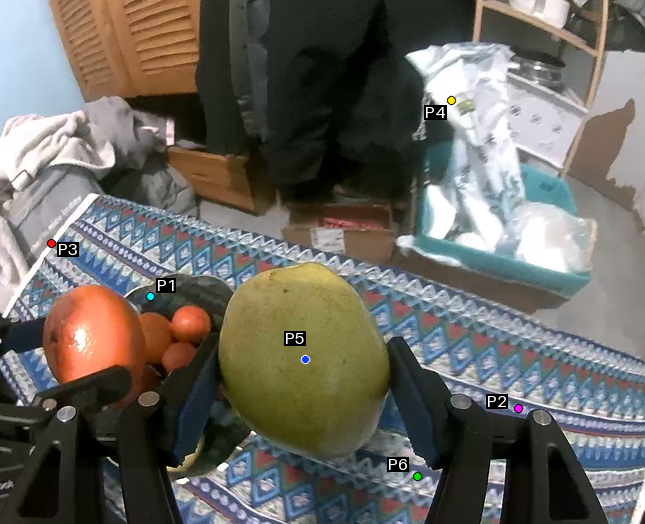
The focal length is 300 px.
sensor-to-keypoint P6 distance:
24 centimeters.
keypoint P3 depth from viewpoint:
40 centimeters.
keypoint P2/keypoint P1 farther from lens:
Keypoint P1.
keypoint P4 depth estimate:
35 centimeters.
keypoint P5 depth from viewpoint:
9 centimeters.
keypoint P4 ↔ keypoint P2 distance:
41 centimeters.
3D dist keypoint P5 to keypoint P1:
33 centimeters.
